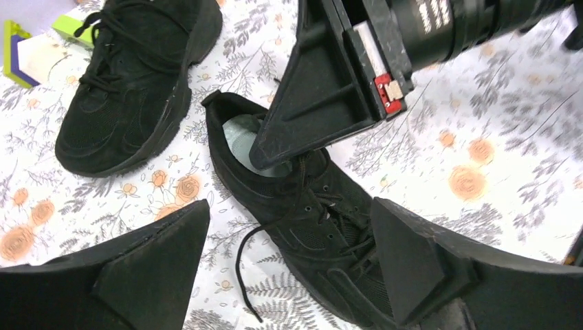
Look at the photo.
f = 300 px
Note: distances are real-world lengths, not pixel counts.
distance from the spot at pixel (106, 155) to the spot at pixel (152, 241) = 26.5 centimeters
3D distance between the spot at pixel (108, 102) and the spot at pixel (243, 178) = 17.9 centimeters
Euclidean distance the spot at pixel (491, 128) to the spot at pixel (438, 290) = 32.4 centimeters
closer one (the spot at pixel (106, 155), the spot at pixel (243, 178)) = the spot at pixel (243, 178)
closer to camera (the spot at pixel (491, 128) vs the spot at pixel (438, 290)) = the spot at pixel (438, 290)
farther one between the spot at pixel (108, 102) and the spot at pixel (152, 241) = the spot at pixel (108, 102)
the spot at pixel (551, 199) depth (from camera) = 30.2 centimeters
